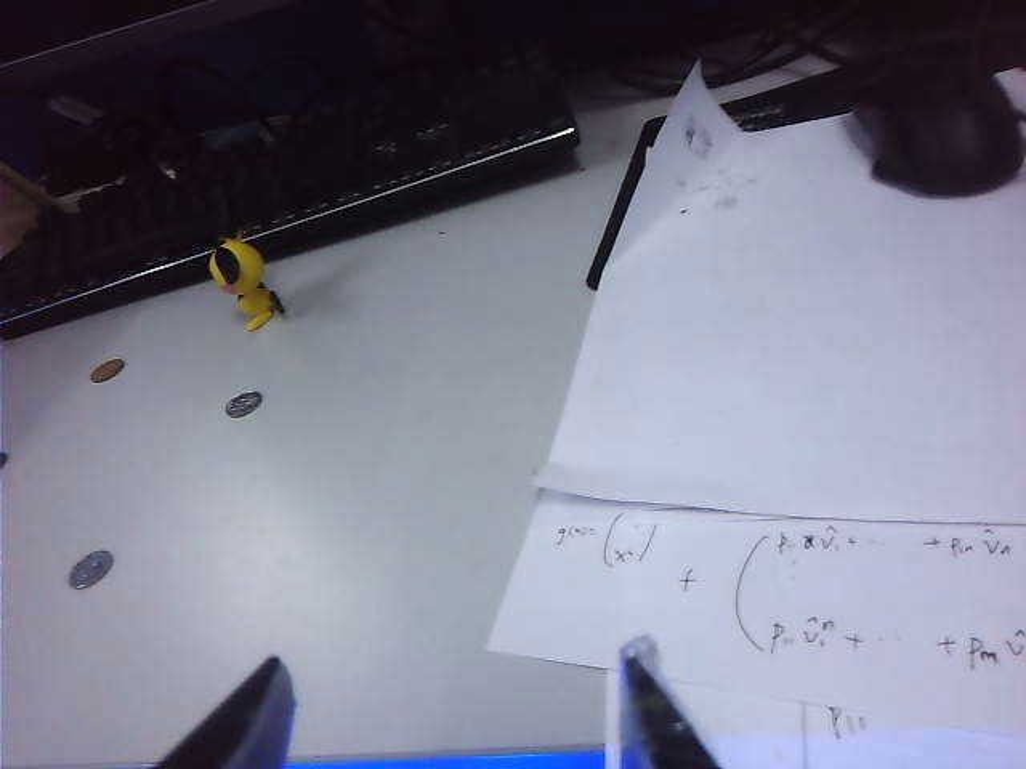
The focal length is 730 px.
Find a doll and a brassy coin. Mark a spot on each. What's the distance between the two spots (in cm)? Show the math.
Doll: at (242, 281), depth ≈ 41.5 cm
Brassy coin: at (106, 369), depth ≈ 44.4 cm
Difference in the image plane ≈ 10.6 cm
Depth difference = 44.4 − 41.5 = 2.9 cm
Distance = √(difference in the image plane² + depth difference²) = √(10.6² + 2.9²) = 11.0 cm
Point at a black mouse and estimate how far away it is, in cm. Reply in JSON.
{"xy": [938, 135], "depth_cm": 35.3}
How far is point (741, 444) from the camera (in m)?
0.270
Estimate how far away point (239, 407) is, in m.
0.376
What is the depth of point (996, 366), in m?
0.266
